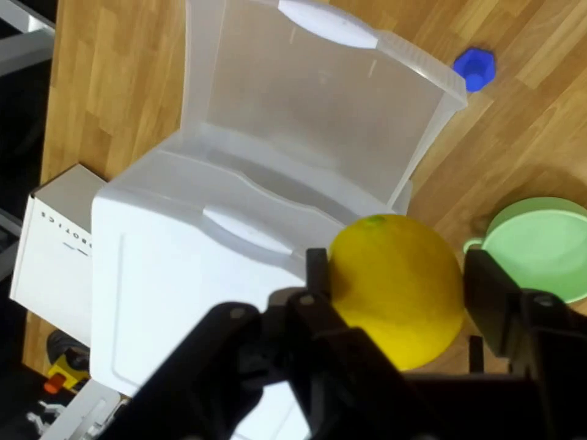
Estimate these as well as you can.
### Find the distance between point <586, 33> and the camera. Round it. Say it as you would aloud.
Forty-six centimetres

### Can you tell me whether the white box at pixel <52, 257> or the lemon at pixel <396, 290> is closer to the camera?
The lemon

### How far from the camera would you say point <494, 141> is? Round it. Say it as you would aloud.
Fifty-six centimetres

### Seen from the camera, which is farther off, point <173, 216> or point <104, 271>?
Point <104, 271>

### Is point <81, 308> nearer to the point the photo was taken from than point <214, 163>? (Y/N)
N

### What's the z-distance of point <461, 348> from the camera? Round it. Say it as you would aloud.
Seventy-eight centimetres

